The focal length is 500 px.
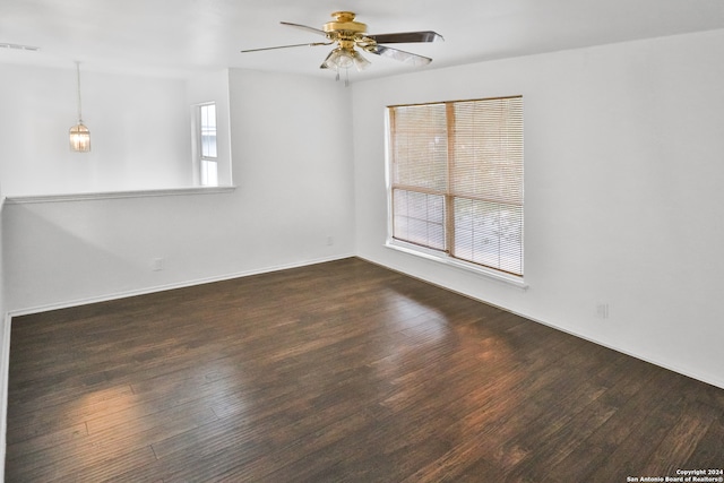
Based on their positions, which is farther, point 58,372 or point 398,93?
point 398,93

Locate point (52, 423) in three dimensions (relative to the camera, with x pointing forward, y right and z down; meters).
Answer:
(2.78, -1.72, 1.01)

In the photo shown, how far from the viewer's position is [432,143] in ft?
17.2

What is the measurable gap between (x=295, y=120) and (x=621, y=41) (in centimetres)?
356

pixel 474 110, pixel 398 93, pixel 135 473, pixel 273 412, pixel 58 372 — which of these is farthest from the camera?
pixel 398 93

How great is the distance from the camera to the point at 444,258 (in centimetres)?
527

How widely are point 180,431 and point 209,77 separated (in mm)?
4344

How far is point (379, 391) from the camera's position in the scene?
10.2ft

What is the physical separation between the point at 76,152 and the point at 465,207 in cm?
464

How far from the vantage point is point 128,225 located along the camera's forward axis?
507cm

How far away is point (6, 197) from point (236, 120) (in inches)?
90.0

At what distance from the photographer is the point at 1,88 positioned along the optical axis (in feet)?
17.9

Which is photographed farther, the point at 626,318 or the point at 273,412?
the point at 626,318

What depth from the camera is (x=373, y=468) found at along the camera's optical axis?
2383 millimetres

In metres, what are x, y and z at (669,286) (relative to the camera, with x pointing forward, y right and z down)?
(3.38, 2.07, 0.31)

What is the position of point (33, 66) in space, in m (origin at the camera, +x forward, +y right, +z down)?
(5.49, -3.60, -1.92)

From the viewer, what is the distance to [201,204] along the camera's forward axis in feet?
18.0

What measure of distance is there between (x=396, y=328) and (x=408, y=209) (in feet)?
6.44

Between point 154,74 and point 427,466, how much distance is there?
536 cm

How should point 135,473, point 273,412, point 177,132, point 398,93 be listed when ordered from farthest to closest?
point 177,132
point 398,93
point 273,412
point 135,473

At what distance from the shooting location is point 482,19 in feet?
9.66

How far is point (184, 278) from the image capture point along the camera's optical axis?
5469mm

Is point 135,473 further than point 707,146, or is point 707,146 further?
point 707,146
